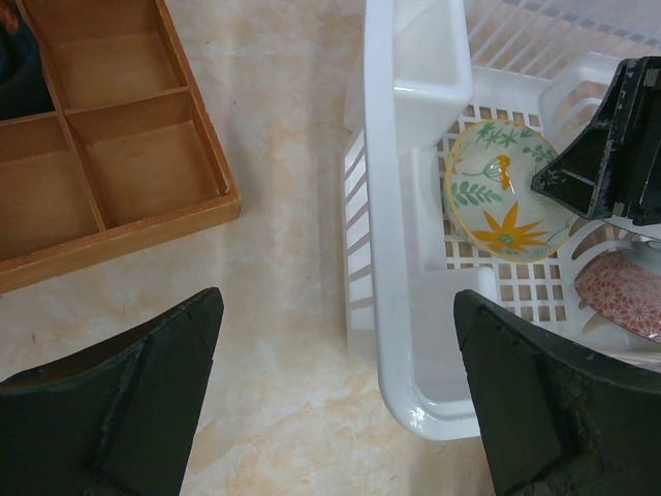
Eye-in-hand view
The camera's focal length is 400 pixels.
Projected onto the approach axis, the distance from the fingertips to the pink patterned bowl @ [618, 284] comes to 10.8 cm.
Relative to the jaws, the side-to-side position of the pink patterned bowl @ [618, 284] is 22.9 cm right.
